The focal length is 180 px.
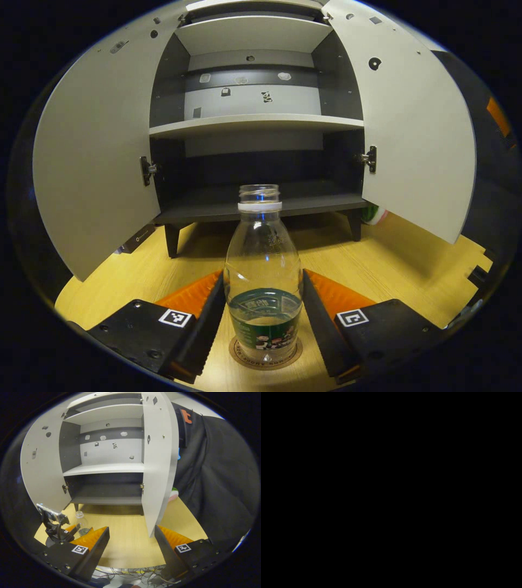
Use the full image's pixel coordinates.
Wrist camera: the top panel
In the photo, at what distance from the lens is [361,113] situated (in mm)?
313

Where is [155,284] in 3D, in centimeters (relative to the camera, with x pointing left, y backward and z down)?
(21.6, -26.4, 20.5)

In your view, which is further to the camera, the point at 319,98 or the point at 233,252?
the point at 319,98

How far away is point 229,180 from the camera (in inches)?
22.34

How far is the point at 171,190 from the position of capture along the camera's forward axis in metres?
0.391

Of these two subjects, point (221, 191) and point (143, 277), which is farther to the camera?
point (221, 191)

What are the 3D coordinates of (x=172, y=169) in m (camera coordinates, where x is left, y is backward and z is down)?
(0.230, -0.410, -0.081)

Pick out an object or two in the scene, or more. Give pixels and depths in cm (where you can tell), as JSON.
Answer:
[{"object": "round coaster", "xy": [264, 360]}, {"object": "cabinet", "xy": [254, 123], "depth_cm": 30.1}, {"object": "bottle", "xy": [263, 272], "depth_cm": 10.0}]

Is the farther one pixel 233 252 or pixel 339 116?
pixel 339 116

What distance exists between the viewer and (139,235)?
418 mm

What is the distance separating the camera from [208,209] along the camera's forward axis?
13.79 inches

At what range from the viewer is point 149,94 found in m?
0.236

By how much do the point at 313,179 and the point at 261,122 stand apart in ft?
1.081

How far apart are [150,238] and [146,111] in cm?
41.7

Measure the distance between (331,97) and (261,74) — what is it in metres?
0.270

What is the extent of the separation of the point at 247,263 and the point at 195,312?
49 millimetres

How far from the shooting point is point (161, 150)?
13.09 inches

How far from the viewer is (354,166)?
0.379 m
